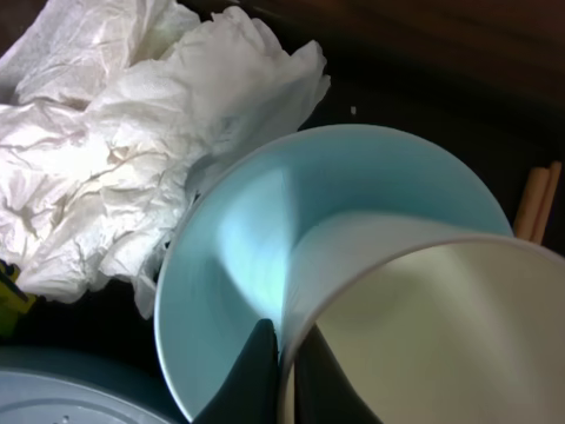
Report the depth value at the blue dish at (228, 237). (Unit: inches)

It's 5.8 in away.

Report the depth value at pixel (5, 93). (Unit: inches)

It's 5.2 in away.

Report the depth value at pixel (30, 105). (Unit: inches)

It's 4.7 in away.

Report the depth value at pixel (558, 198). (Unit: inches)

It's 7.0 in away.

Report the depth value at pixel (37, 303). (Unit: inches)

It's 5.8 in away.

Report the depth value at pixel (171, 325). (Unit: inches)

It's 4.7 in away.

